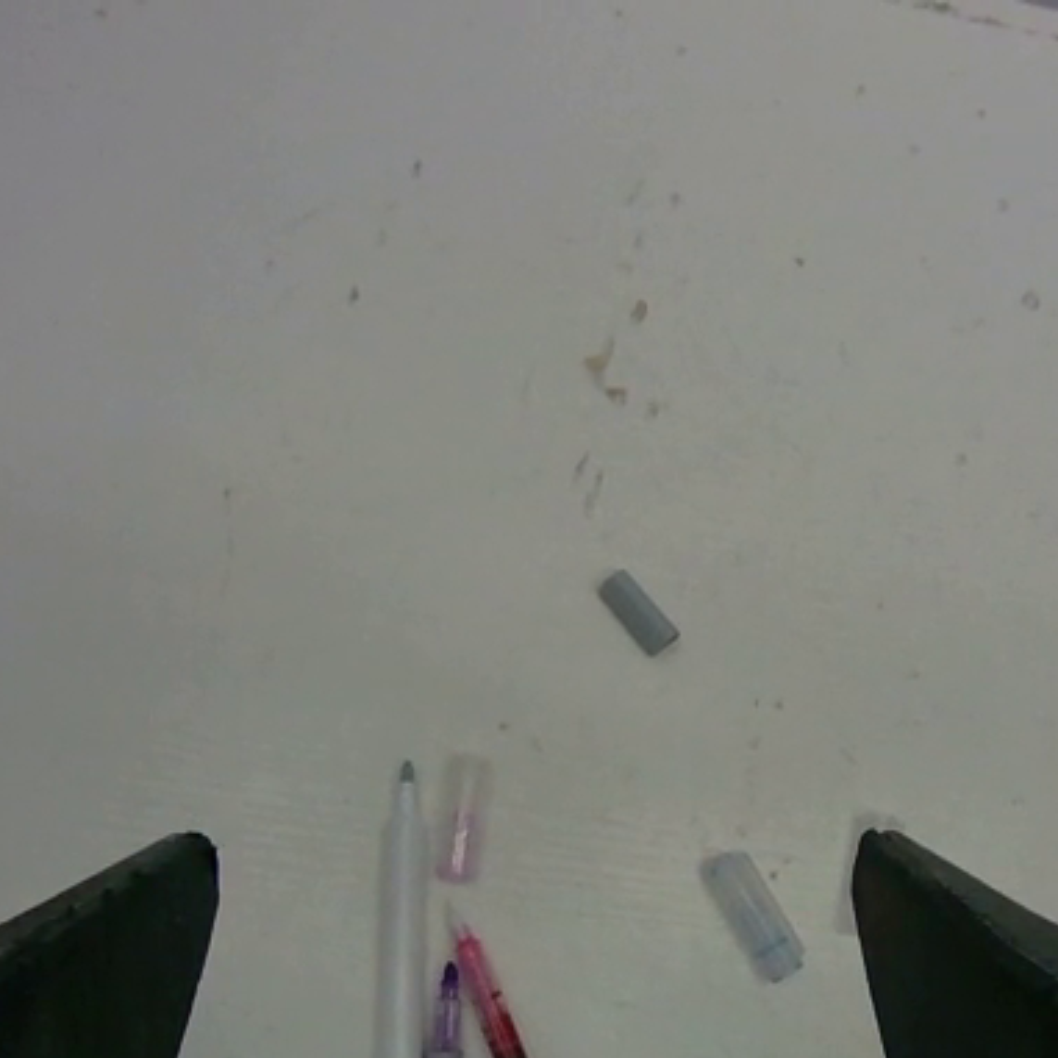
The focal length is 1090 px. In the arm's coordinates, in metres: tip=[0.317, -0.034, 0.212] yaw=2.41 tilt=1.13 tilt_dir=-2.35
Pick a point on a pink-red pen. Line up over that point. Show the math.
Pink-red pen: pixel (476, 973)
Where the gripper would land: (504, 935)
Offset right in the picture ≈ -0.008 m
Offset up in the picture ≈ -0.012 m
Picture right, in the arm's axes = (cos(yaw), sin(yaw)) = (cos(2.41), sin(2.41)) = (-0.744, 0.668)
Picture up, in the arm's axes = (-sin(yaw), cos(yaw)) = (-0.668, -0.744)
Move = offset right · picture right + offset up · picture up = -0.008 · (-0.744, 0.668) + (-0.012) · (-0.668, -0.744) = (0.014, 0.004) m
Goal = tip + move = (0.317, -0.034) + (0.014, 0.004) = (0.331, -0.030) m
Length of the move = √(0.014² + 0.004²) = 0.015 m
Lined up to begin with (within 0.02 m)? 0.015 < 0.02, so yes
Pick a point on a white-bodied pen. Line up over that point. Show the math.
White-bodied pen: pixel (404, 895)
Where the gripper would land: (504, 935)
Offset right in the picture ≈ -0.031 m
Offset up in the picture ≈ 0.011 m
Picture right, in the arm's axes = (cos(yaw), sin(yaw)) = (cos(2.41), sin(2.41)) = (-0.744, 0.668)
Picture up, in the arm's axes = (-sin(yaw), cos(yaw)) = (-0.668, -0.744)
Move = offset right · picture right + offset up · picture up = -0.031 · (-0.744, 0.668) + 0.011 · (-0.668, -0.744) = (0.016, -0.029) m
Goal = tip + move = (0.317, -0.034) + (0.016, -0.029) = (0.333, -0.063) m
Length of the move = √(0.016² + (-0.029)²) = 0.033 m
Lined up to begin with (within 0.02 m)? 0.033 ≥ 0.02, so no
